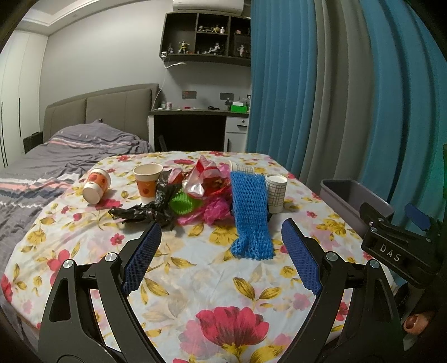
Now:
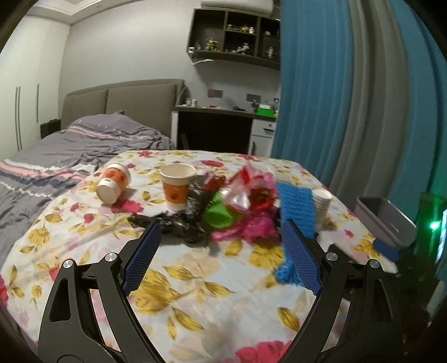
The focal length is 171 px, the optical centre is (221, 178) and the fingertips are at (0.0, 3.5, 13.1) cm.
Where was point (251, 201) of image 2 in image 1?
[204, 188]
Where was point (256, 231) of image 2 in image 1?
[213, 214]
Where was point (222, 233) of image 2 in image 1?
[187, 218]
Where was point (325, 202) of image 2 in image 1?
[281, 185]
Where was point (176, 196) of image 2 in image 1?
[147, 191]
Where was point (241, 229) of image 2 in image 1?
[202, 214]
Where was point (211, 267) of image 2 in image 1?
[177, 245]
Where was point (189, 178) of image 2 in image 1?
[156, 174]
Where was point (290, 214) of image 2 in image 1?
[241, 197]
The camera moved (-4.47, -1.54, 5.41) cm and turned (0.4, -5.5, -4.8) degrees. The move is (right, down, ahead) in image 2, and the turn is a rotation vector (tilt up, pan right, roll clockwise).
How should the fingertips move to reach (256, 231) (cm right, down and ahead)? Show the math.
Match in image 1: (213, 214)
Lens distortion: small
Without the rotation = (213, 214) rotated by (-0.4, 5.5, 4.8) degrees = (226, 215)
Parallax in x = 226 - 256 = -30 px
Pixels from centre = 226 - 221 = 5 px
Depth = (focal length * move right - pixels from centre * move ahead) / parallax = (171 * (-4.47) - 5 * 5.41) / (-30) = (-764.37 - 27.05) / (-30) = -791.42 / (-30) = 26.4 cm
Right of the camera ≈ 5.7 cm
Down from the camera ≈ 8.7 cm
From the fingertips = (right, down, depth) - fingertips = (5.7, 8.7, 26.4) - (0.0, 3.5, 13.1) = (5.7, 5.2, 13.3) cm
Between the fingers? no
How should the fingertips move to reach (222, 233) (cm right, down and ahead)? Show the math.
Match in image 1: (187, 218)
Lens distortion: too large to triangulate
Depth ≈ 27.7 cm
Right of the camera ≈ 0.2 cm
Down from the camera ≈ 9.3 cm
From the fingertips = (right, down, depth) - fingertips = (0.2, 9.3, 27.7) - (0.0, 3.5, 13.1) = (0.2, 5.8, 14.6) cm
Between the fingers? no
